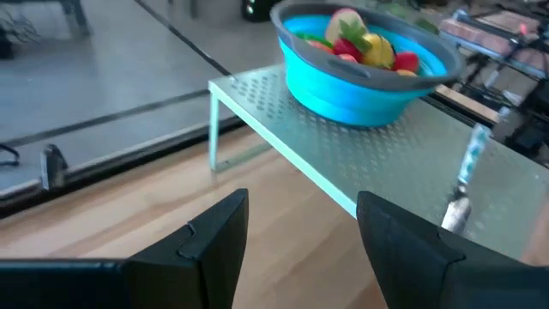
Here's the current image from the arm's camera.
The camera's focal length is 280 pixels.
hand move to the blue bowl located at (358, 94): 6.1 cm to the right, 2.4 cm up, 14.9 cm forward.
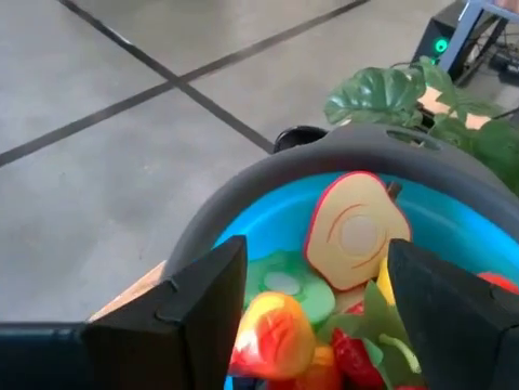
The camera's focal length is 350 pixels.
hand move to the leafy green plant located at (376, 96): 6.0 cm to the right, 3.6 cm up, 18.8 cm forward.
